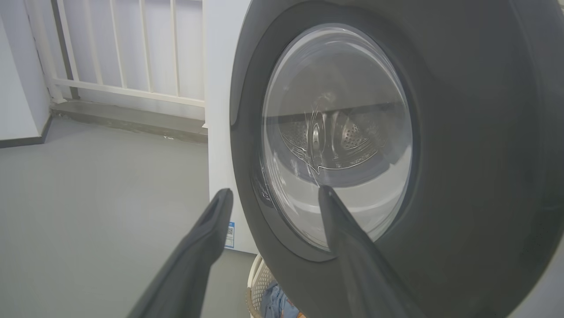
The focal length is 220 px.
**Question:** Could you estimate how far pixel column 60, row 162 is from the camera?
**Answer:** In this image, the depth of pixel column 60, row 162 is roughly 0.995m.

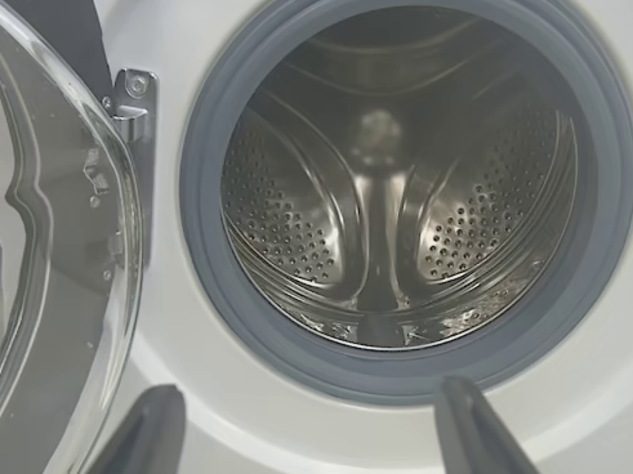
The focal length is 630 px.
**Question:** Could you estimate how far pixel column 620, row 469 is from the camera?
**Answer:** In this image, the depth of pixel column 620, row 469 is roughly 0.522m.

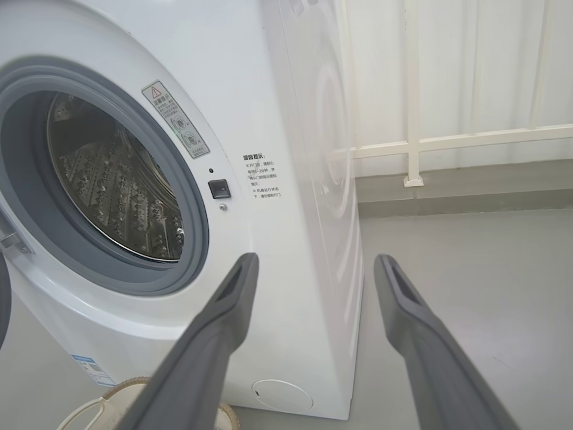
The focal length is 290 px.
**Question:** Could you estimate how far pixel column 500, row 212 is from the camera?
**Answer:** In this image, the depth of pixel column 500, row 212 is roughly 0.934m.

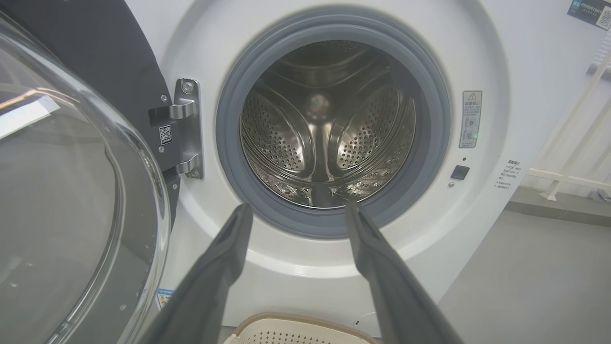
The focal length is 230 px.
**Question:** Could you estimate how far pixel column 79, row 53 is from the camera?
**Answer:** In this image, the depth of pixel column 79, row 53 is roughly 0.154m.

